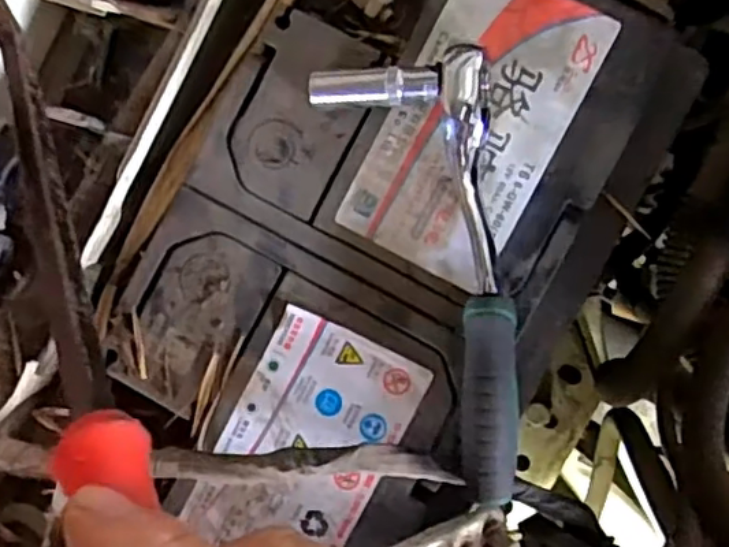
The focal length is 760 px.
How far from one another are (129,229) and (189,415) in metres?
0.079

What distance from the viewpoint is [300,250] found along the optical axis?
28.4cm

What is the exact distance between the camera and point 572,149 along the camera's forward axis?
26.9cm

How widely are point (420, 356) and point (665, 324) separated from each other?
0.300 ft

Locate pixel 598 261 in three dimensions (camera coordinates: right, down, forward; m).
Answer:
(0.091, -0.005, 0.291)

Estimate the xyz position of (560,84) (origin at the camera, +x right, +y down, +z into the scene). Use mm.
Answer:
(70, -68, 271)

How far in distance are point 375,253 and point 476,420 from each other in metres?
0.071

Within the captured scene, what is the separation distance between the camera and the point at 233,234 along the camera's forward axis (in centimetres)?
28.8

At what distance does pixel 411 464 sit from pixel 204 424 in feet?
0.266

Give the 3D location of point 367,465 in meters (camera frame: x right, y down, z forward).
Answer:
(0.001, 0.066, 0.260)

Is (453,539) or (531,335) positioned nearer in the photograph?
(453,539)

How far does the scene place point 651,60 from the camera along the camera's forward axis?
0.866 feet

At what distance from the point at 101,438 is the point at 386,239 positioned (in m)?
0.141

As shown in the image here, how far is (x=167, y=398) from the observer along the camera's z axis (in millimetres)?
291

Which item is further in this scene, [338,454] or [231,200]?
[231,200]

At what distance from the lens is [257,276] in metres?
0.287

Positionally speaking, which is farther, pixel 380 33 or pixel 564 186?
pixel 380 33

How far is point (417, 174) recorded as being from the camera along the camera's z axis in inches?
10.94

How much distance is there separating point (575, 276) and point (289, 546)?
0.177m

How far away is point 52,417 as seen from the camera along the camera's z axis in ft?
1.047

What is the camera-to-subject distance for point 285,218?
11.22 inches
